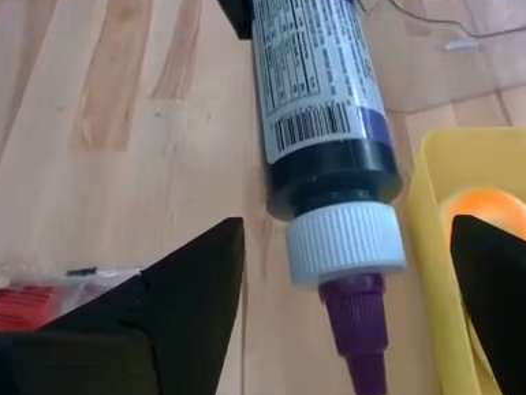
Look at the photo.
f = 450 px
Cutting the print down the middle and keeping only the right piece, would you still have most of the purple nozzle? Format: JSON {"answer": "yes"}
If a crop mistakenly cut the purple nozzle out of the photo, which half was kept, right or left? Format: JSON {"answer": "left"}
